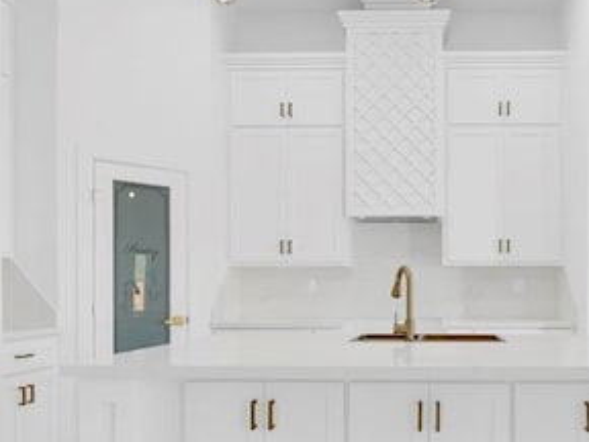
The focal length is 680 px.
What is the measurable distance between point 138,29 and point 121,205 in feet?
3.97

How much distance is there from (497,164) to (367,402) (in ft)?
11.1

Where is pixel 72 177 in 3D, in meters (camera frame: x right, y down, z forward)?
(-1.34, -0.26, 4.64)

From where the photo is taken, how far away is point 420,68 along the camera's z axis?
5291 millimetres

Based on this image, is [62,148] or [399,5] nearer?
[62,148]

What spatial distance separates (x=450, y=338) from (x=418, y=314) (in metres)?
1.60

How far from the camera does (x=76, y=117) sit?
185 inches

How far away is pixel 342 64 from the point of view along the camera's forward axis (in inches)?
217

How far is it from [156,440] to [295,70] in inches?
151

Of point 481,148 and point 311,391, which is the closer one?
point 311,391

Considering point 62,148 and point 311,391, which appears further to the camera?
point 62,148

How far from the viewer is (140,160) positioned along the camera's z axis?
16.3 ft

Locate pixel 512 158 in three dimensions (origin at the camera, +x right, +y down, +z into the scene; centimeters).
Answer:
(171, -49, 519)

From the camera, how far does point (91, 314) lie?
15.3 feet

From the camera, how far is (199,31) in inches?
214

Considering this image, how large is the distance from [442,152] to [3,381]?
328 centimetres

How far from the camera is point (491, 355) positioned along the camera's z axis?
2145 mm

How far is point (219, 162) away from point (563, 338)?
11.3ft

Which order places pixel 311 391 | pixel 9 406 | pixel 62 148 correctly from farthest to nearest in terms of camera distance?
1. pixel 62 148
2. pixel 9 406
3. pixel 311 391

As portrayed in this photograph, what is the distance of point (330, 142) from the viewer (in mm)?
5491

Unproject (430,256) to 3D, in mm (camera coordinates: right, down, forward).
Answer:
(1139, 297, 5587)

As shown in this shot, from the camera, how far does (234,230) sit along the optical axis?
5.62m

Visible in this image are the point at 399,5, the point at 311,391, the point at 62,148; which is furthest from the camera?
the point at 399,5
